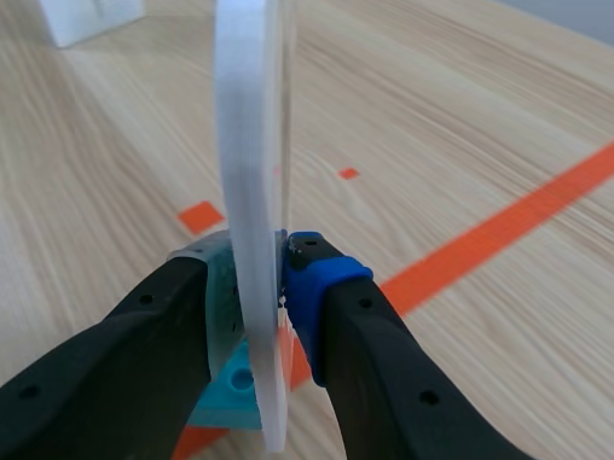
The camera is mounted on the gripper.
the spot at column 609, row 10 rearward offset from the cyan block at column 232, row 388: 424 mm
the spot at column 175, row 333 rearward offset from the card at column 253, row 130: 24 mm
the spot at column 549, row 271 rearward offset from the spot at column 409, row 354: 160 mm
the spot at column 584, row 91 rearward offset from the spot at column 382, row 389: 288 mm
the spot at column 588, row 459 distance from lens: 170 mm
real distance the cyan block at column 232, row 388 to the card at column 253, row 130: 92 mm
